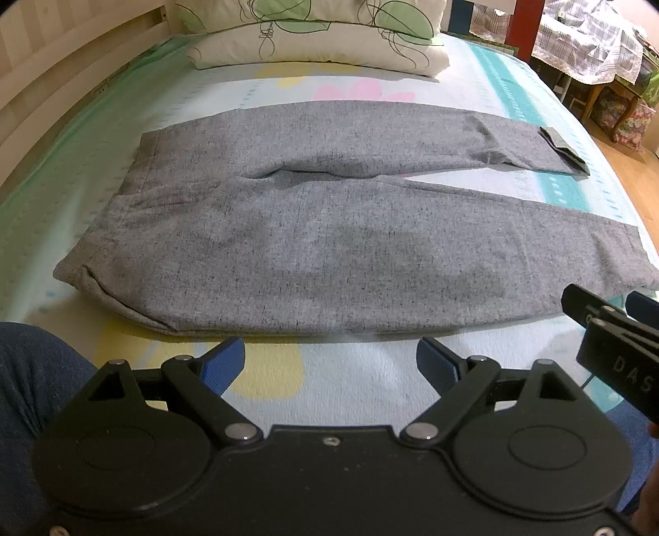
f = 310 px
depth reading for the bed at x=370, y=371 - 0.252 m
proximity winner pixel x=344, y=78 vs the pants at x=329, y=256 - the pants at x=329, y=256
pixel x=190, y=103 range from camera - 0.523 m
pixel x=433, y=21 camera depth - 0.494 m
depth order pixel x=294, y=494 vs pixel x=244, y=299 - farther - pixel x=244, y=299
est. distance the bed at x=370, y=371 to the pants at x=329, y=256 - 0.124 m
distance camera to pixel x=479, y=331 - 0.277 m
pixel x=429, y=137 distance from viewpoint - 0.440 m
